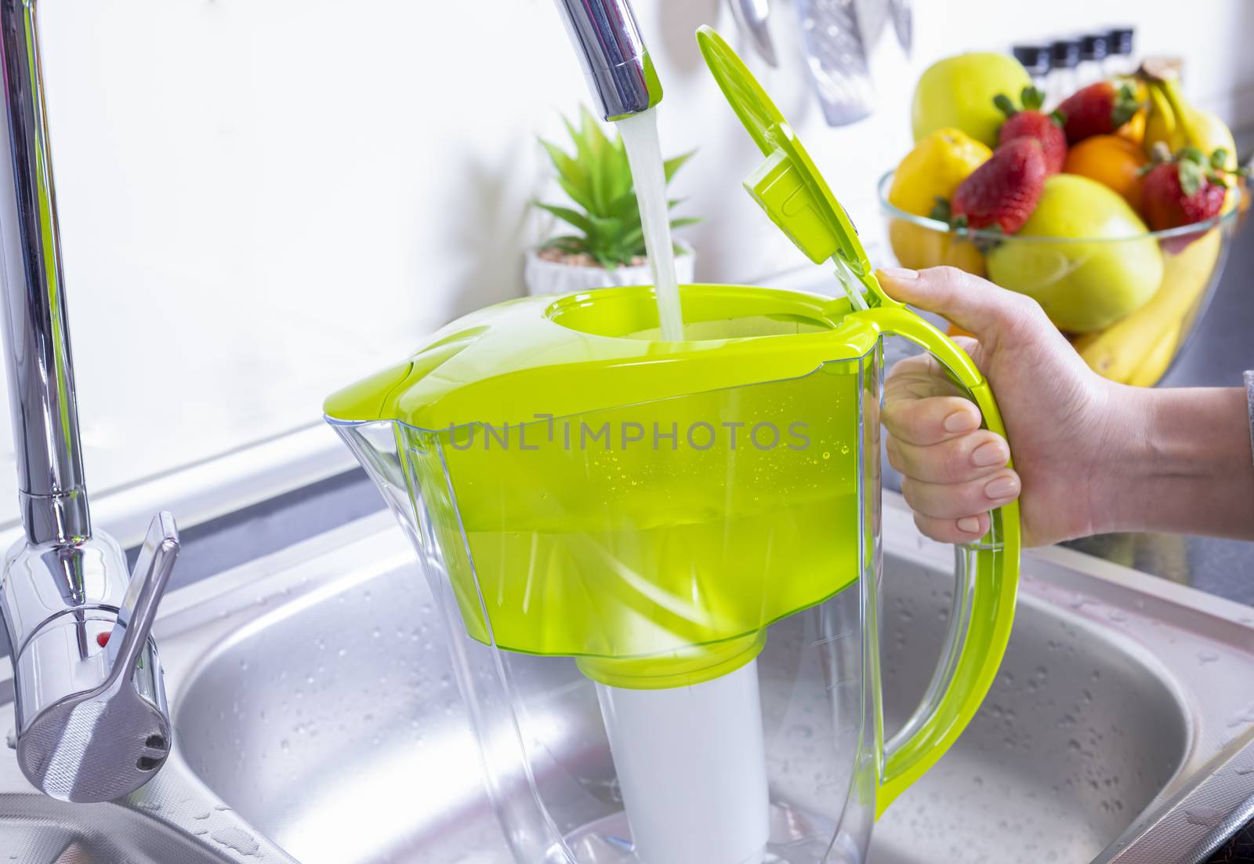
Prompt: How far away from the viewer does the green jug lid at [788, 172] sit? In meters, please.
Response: 0.641 meters.

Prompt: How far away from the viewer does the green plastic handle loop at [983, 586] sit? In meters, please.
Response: 0.696 meters.

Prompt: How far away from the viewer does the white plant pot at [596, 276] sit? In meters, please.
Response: 0.939 meters.

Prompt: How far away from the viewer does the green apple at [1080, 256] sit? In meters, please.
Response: 0.921 meters.

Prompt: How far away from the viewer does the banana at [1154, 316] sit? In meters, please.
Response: 0.960 meters.

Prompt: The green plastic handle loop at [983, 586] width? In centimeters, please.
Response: 2.3 centimeters, roughly.

